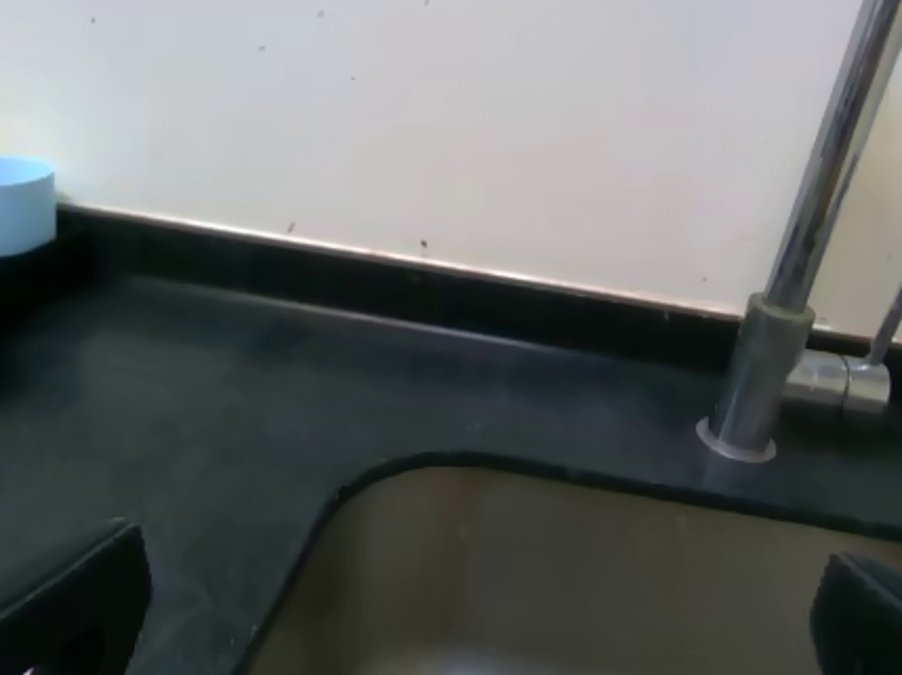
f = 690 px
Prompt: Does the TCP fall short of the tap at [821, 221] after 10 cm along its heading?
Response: Yes.

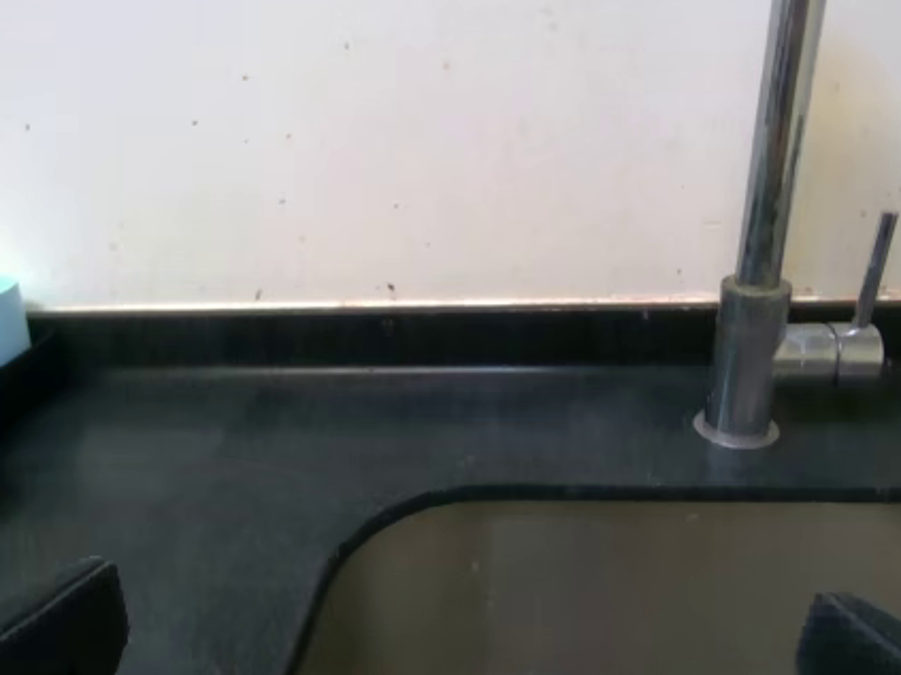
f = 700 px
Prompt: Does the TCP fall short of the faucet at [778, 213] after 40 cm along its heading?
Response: No.

